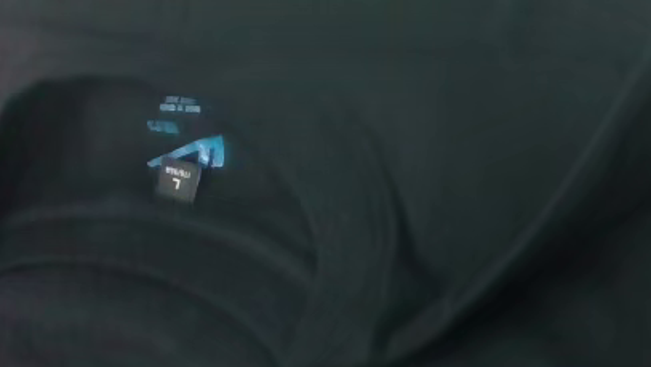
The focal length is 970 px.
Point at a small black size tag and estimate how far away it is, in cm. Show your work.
Location: (178, 177)
Endpoints: (174, 200), (182, 161)
Size in the image = √((182 − 174)² + (200 − 161)²) = 40 px
Real size ≈ 1.4 cm
Distance from the camera = focal length × real size ÷ size in the image = 970 × 1.4 ÷ 40 = 34.0 cm
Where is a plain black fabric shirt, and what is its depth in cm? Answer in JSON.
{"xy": [559, 257], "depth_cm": 26.9}
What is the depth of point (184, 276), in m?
0.326
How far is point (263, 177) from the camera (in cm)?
33.0
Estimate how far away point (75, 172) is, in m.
0.362
